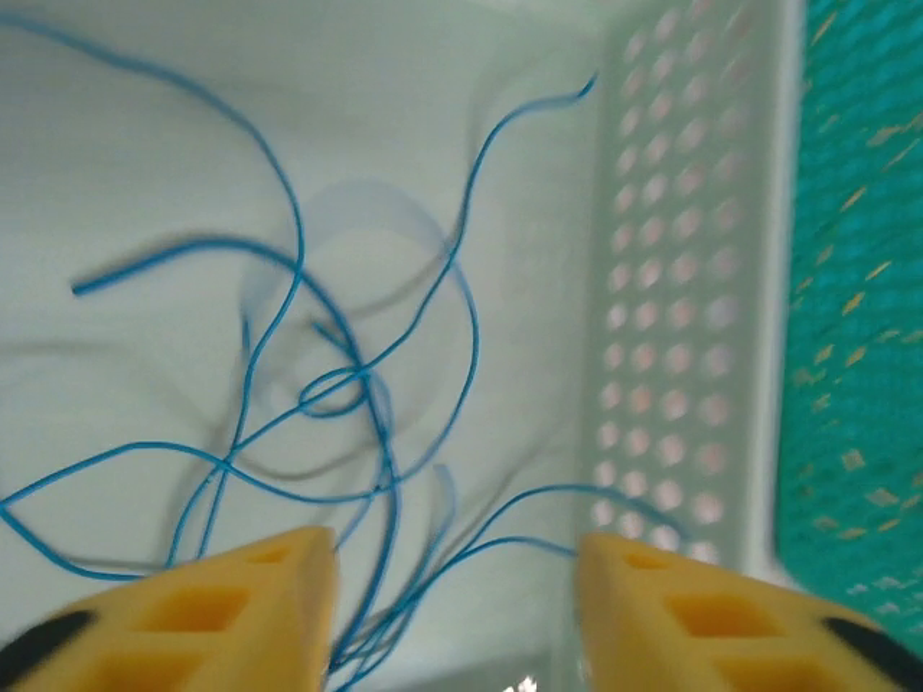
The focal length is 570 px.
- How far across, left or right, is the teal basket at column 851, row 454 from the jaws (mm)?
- I need to move sideways to line up with the teal basket at column 851, row 454, and the move is 161 millimetres to the right.
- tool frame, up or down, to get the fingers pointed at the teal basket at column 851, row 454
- For pointing at the teal basket at column 851, row 454, the required vertical shift in the tool frame is down.
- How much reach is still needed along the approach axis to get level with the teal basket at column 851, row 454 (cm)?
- For the fingertips to be even with the teal basket at column 851, row 454, the arm must advance 11.8 centimetres.
